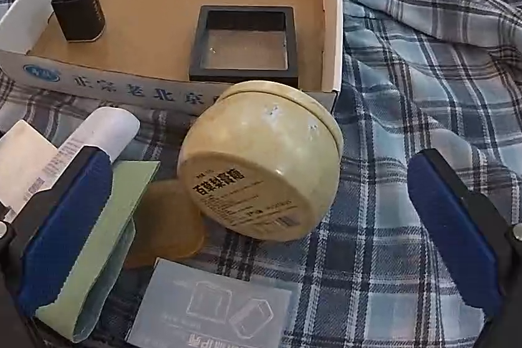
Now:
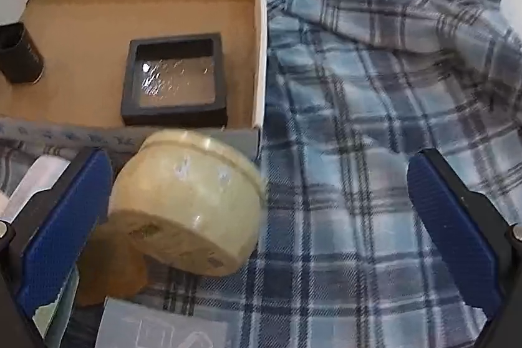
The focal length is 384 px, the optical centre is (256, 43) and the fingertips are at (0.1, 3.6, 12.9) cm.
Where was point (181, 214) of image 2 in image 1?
[268, 160]
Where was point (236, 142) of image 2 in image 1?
[318, 100]
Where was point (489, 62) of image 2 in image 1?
out of view
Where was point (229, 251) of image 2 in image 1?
[311, 205]
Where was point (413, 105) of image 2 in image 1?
[472, 95]
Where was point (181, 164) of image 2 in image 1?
[271, 109]
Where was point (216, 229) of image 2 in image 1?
[303, 179]
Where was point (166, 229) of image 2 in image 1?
[247, 178]
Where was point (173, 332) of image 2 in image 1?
[231, 298]
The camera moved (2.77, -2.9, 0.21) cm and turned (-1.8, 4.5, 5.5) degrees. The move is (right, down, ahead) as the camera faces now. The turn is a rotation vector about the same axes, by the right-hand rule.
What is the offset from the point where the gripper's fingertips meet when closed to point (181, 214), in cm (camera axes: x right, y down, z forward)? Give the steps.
Match in image 1: (268, 160)
Lens distortion: too large to triangulate
Depth by eye: about 13.9 cm
Right of the camera: about -3.0 cm
Down from the camera: about 6.7 cm
Offset = (right, down, depth) - fingertips = (-3.0, 6.7, 13.9) - (0.1, 3.6, 12.9) = (-3.1, 3.1, 1.0) cm
Is that point where the fingertips would close? no
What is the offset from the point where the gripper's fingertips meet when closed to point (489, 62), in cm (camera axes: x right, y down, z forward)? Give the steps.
Match in image 1: out of view, so can't triangulate
Depth by eye: about 23.6 cm
Right of the camera: about 16.5 cm
Down from the camera: about 1.3 cm
Offset = (right, down, depth) - fingertips = (16.5, 1.3, 23.6) - (0.1, 3.6, 12.9) = (16.4, -2.3, 10.7) cm
Is that point where the fingertips would close? no
